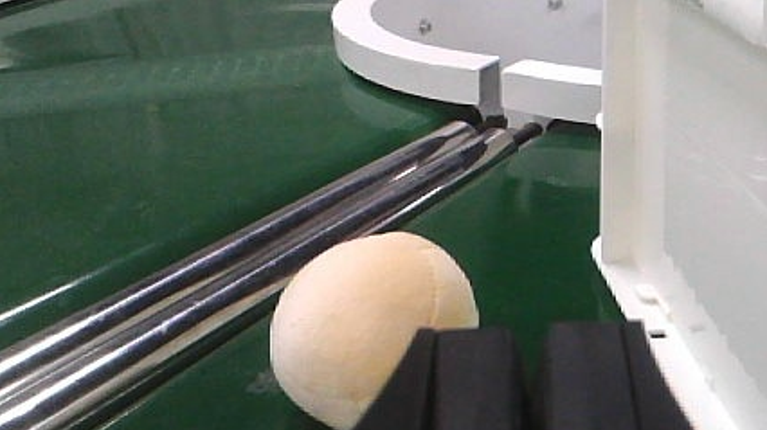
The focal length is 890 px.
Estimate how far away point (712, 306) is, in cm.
37.8
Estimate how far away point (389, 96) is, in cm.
77.5
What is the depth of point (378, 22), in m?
0.923
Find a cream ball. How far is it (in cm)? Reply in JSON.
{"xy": [375, 324], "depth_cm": 33.2}
